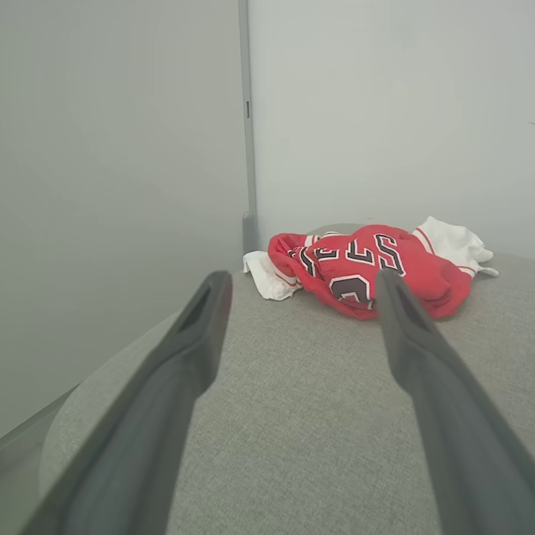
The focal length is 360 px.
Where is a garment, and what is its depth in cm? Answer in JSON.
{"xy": [329, 262], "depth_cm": 34.1}
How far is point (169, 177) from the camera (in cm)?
74.2
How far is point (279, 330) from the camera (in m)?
0.35
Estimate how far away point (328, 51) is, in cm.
74.0
